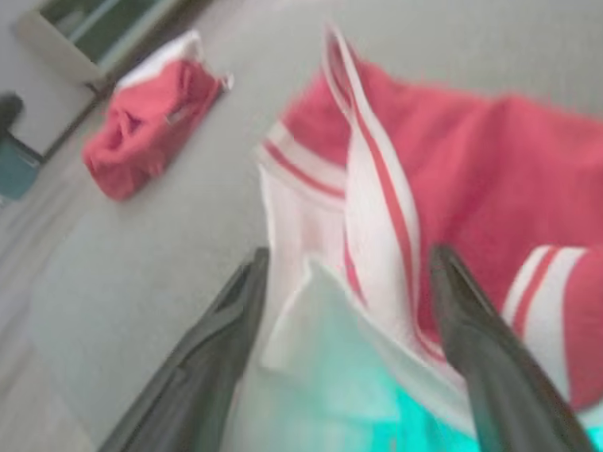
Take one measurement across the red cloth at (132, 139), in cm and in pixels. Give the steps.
Real size ≈ 15.1 cm
Endpoints: (99, 186), (191, 60)
Size in pixels = sqrt((191 - 99)^2 + (186 - 60)^2) = 156 px
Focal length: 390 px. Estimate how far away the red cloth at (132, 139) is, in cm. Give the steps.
Depth = focal length * real size / size in pixels = 390 * 15.1 / 156 = 37.8 cm
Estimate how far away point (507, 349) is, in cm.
7.4
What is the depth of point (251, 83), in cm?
38.3
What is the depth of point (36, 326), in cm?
37.4
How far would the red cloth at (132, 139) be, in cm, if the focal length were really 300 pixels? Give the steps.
Depth = focal length * real size / size in pixels = 300 * 15.1 / 156 = 29.0 cm
